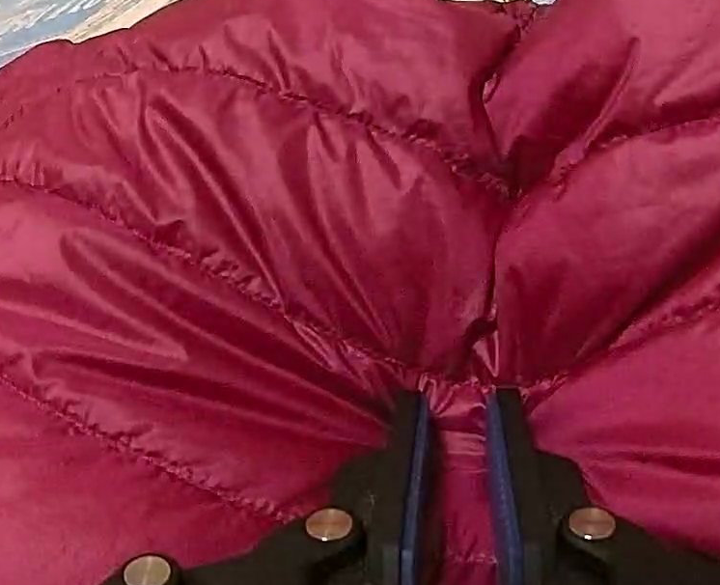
point <706, 130> distance from viewpoint: 11 cm
point <332, 73> distance to camera: 14 cm
distance camera to point <118, 108>: 14 cm
Euclidean point <706, 130>–point <23, 434>: 16 cm
